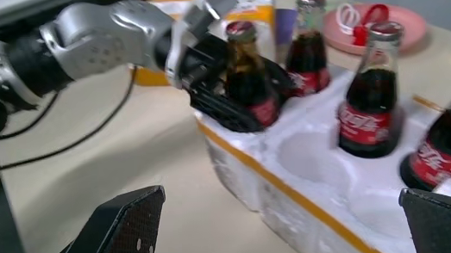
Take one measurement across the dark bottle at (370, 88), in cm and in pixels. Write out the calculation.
Real size ≈ 11.8 cm
Endpoints: (367, 157), (373, 26)
Apparent size = √((373 − 367)² + (157 − 26)²) = 131 px
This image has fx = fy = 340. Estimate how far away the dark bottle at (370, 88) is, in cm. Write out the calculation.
Distance = focal length × real size ÷ apparent size = 340 × 11.8 ÷ 131 = 30.6 cm
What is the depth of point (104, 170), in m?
0.449
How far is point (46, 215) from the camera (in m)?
0.406
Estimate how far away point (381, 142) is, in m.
0.318
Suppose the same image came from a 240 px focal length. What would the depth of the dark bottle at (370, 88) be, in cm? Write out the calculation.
Distance = focal length × real size ÷ apparent size = 240 × 11.8 ÷ 131 = 21.6 cm
